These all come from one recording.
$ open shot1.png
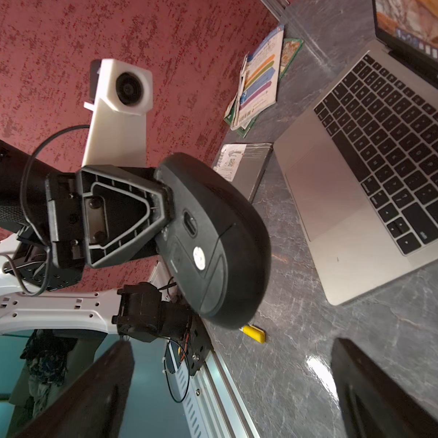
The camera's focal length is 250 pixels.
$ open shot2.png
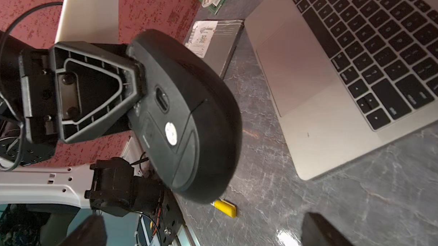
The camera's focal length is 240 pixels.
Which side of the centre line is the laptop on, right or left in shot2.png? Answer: right
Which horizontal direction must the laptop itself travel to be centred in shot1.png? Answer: left
